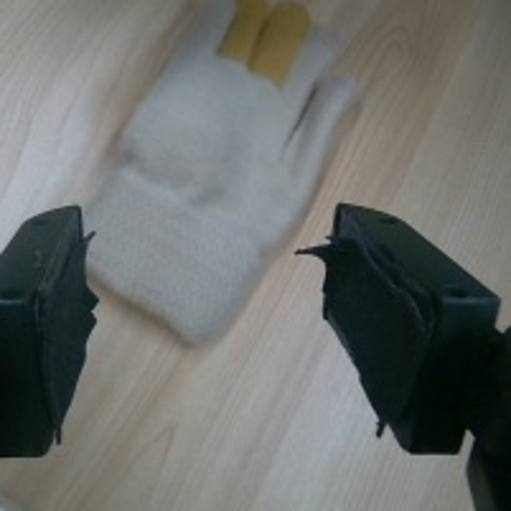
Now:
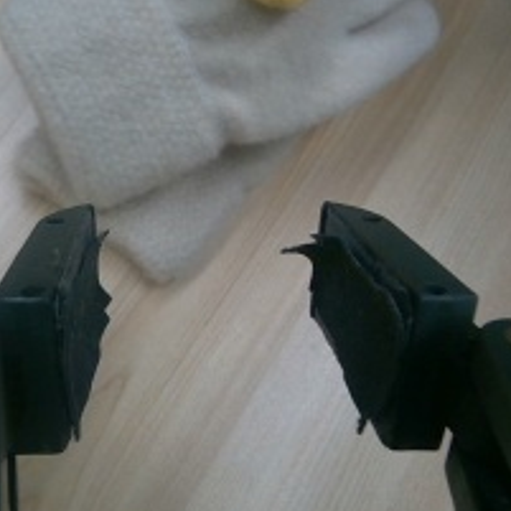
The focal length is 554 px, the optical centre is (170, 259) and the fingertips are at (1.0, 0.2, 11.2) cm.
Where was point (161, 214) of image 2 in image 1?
[191, 286]
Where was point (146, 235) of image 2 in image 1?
[179, 305]
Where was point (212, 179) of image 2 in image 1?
[231, 250]
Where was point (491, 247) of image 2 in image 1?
[495, 260]
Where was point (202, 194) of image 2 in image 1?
[224, 264]
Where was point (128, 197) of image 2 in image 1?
[159, 274]
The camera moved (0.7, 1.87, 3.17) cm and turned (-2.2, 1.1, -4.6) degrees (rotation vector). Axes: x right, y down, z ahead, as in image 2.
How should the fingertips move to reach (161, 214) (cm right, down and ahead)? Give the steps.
In image 1: (191, 286)
Lens distortion: small
With the camera's turn undone = (191, 286) rotated by (2.2, -1.1, 4.6) degrees = (179, 266)
Disparity in y = 266 - 214 = 52 px
Pixels from centre = 266 - 259 = 7 px
Depth = (focal length · move down - pixels from centre · move ahead) / disparity = (554 · 1.87 - 7 · 3.17) / 52 = (1035.98 - 22.19) / 52 = 1013.79 / 52 = 19.5 cm
Right of the camera = (x - centre x) · depth / focal length = (161 - 170) · 19.5 / 554 = -0.3 cm
Down from the camera = (y - centre y) · depth / focal length = (214 - 259) · 19.5 / 554 = -1.6 cm
Offset = (right, down, depth) - fingertips = (-0.3, -1.6, 19.5) - (1.0, 0.2, 11.2) = (-1.3, -1.8, 8.3) cm
Would closing now pinch that exact spot? no
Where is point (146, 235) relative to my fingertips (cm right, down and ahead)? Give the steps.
In image 1: (179, 305)
Lens distortion: small
With the camera's turn undone = (179, 305) rotated by (2.2, -1.1, 4.6) degrees = (166, 284)
Disparity in y = 284 - 235 = 49 px
Pixels from centre = 284 - 259 = 25 px
Depth = (focal length · move down - pixels from centre · move ahead) / disparity = (554 · 1.87 - 25 · 3.17) / 49 = (1035.98 - 79.25) / 49 = 956.73 / 49 = 19.5 cm
Right of the camera = (x - centre x) · depth / focal length = (146 - 170) · 19.5 / 554 = -0.8 cm
Down from the camera = (y - centre y) · depth / focal length = (235 - 259) · 19.5 / 554 = -0.8 cm
Offset = (right, down, depth) - fingertips = (-0.8, -0.8, 19.5) - (1.0, 0.2, 11.2) = (-1.8, -1.0, 8.3) cm
Would closing now pinch that exact spot? no
